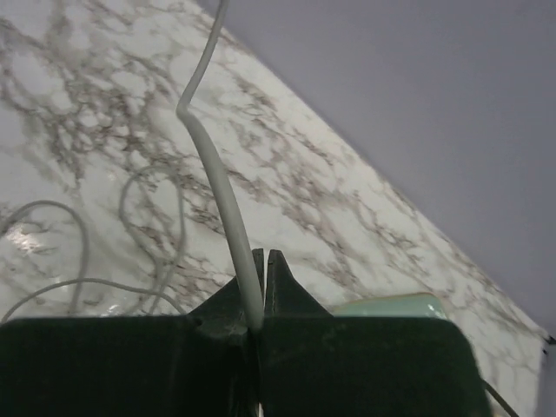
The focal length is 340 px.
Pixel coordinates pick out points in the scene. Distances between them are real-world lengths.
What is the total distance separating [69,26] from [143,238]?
0.370 metres

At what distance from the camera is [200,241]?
0.456m

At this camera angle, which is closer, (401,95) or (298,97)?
(401,95)

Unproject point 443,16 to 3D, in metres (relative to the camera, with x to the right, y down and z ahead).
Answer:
(0.225, -0.267, 0.466)

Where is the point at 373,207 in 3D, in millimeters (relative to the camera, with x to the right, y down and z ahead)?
(170, -6, 620)

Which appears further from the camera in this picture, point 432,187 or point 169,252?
point 432,187

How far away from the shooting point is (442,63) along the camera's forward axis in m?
0.500

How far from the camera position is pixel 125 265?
15.97 inches

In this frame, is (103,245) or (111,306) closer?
(111,306)

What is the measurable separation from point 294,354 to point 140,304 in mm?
408

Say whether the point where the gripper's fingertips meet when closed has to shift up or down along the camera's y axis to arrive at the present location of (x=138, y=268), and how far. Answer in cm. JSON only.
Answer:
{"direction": "down", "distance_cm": 5.0}

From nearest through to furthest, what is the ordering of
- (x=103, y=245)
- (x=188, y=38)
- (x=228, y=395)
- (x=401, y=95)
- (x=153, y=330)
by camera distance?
(x=153, y=330) < (x=228, y=395) < (x=103, y=245) < (x=401, y=95) < (x=188, y=38)

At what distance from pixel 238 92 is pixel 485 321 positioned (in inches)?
23.76

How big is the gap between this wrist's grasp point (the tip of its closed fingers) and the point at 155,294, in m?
0.302

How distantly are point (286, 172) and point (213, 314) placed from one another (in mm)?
501

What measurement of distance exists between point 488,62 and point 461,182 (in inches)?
7.93

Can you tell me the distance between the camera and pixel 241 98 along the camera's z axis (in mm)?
606

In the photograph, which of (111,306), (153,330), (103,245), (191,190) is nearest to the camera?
(153,330)

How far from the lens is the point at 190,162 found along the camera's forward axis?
504 mm

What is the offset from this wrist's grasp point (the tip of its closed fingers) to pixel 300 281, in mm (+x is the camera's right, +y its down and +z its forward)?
(34, 83, 342)

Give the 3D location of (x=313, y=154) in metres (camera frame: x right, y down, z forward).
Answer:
(0.059, -0.101, 0.617)

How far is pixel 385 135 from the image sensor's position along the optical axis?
62.1 cm

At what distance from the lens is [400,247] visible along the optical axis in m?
0.602

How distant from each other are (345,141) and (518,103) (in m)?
0.285

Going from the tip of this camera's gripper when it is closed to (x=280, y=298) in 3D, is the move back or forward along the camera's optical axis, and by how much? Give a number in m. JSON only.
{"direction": "back", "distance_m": 0.060}

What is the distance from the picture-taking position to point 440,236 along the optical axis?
658 mm

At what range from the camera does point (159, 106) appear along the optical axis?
0.528 meters
